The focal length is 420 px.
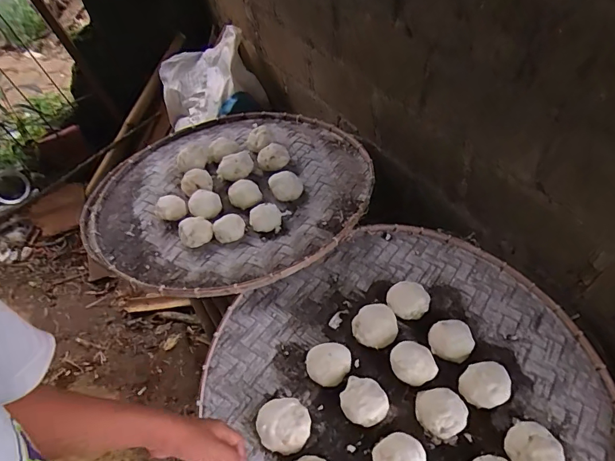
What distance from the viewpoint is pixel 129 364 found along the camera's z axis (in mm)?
1440

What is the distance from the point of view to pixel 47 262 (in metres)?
1.651

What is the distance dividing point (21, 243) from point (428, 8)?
1.692 meters

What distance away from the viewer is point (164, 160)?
1.171m

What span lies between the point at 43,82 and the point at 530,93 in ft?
7.770

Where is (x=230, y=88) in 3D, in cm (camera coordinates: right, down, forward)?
(-27.0, -50.3, 148.7)

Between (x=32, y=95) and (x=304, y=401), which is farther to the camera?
(x=32, y=95)

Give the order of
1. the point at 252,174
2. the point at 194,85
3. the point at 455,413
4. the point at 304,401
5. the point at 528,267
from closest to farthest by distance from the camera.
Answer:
the point at 455,413 < the point at 304,401 < the point at 528,267 < the point at 252,174 < the point at 194,85

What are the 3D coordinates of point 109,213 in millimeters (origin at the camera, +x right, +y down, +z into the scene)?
(-491, -43, 1045)

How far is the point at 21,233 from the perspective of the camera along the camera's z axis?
66.83 inches

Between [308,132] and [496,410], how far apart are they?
0.853 metres

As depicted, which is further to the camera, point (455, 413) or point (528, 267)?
point (528, 267)

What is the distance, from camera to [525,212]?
2.873 ft

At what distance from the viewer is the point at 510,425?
69.6cm

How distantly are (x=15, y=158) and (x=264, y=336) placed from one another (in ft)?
4.939

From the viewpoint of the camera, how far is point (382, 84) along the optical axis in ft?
3.474

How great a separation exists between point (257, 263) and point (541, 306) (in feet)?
1.927

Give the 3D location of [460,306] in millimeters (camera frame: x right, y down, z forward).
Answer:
(312, 155, 857)

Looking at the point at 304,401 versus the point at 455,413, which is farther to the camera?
the point at 304,401

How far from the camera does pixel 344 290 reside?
87.3 centimetres

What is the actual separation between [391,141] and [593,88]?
56.2 centimetres

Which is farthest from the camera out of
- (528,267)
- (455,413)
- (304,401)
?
(528,267)

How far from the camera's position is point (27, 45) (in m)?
2.311
